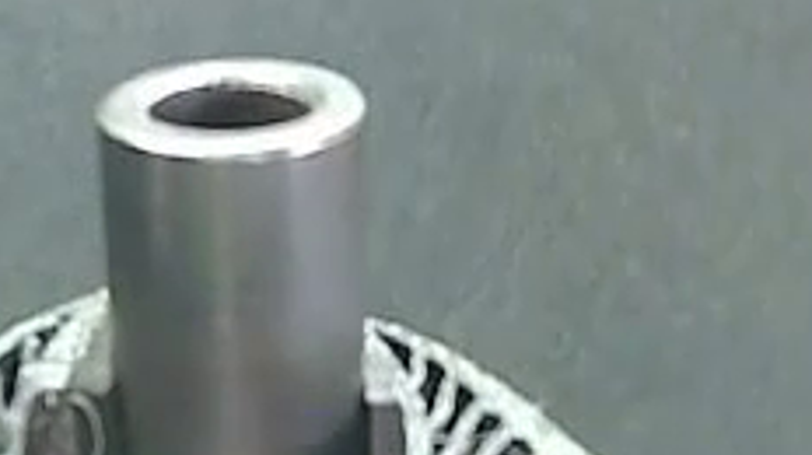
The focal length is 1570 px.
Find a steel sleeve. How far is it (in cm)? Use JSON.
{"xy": [225, 320], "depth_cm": 11.6}
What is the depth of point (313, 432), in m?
0.121
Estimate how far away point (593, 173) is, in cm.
41.8
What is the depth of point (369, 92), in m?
0.392
